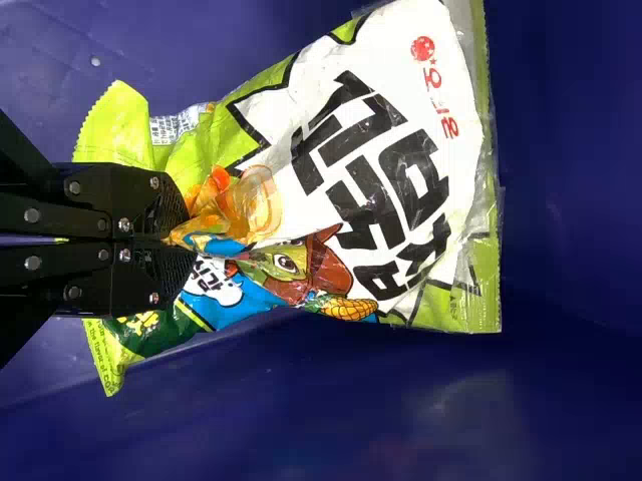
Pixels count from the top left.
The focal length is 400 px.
nearer the camera? the spot at pixel (542, 189) or the spot at pixel (337, 130)
[1] the spot at pixel (337, 130)
[2] the spot at pixel (542, 189)
[1] the spot at pixel (337, 130)
Which lies at the greater depth: the spot at pixel (39, 349) or the spot at pixel (331, 165)?
[1] the spot at pixel (331, 165)
[2] the spot at pixel (39, 349)
[2] the spot at pixel (39, 349)
Q: distance between the spot at pixel (43, 350) and the spot at pixel (331, 165)?
[1] 238 mm
[2] 114 mm
[1] 238 mm
distance camera the spot at pixel (564, 272)
[1] 45 mm
[2] 206 mm
[3] 442 mm
[4] 96 mm
[2] 206 mm
Determine whether the spot at pixel (43, 350) is located at a distance greater than 100 mm from the camera.
[1] Yes
[2] No
[1] Yes
What's the distance to the spot at pixel (294, 192) from the camera position?
[1] 130 mm
[2] 360 mm
[3] 217 mm
[4] 597 mm
[1] 130 mm
